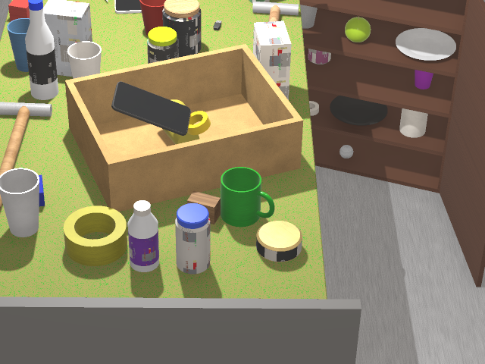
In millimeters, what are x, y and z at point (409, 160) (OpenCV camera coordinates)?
(556, -72, 3971)

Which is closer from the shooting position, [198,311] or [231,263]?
[198,311]

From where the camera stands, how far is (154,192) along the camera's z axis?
2.310 m

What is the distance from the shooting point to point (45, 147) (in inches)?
96.89

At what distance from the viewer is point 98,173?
2.333 meters

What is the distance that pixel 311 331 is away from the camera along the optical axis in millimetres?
1727

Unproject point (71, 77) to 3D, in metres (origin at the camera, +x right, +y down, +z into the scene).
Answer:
(-0.382, -0.233, 2.664)

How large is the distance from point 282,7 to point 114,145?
0.646 m

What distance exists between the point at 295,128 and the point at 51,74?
1.876 feet

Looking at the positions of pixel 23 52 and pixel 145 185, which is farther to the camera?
pixel 23 52

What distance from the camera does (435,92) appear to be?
3.760 m

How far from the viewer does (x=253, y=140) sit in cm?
232.8

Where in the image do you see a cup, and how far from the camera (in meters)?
(84, 58), 2.545 meters

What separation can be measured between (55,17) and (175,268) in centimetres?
70.6

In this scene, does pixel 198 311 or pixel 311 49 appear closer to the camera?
pixel 198 311

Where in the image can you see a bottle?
(143, 238)

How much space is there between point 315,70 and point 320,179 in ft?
1.166

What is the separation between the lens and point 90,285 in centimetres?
214.3

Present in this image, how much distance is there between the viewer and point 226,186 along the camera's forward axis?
229.0cm
